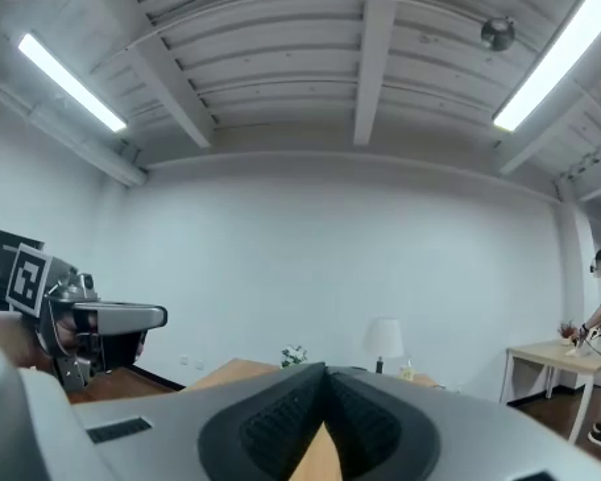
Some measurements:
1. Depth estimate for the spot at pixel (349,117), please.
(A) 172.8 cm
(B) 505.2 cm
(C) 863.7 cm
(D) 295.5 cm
(A) 172.8 cm
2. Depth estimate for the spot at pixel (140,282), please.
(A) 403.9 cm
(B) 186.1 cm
(B) 186.1 cm
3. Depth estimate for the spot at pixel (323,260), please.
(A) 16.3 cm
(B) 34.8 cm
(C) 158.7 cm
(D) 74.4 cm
(C) 158.7 cm
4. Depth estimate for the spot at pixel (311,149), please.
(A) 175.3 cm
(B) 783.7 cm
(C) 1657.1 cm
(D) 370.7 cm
(A) 175.3 cm
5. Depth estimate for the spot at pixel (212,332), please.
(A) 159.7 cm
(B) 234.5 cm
(A) 159.7 cm
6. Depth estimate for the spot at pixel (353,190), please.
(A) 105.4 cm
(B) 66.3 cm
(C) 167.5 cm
(C) 167.5 cm
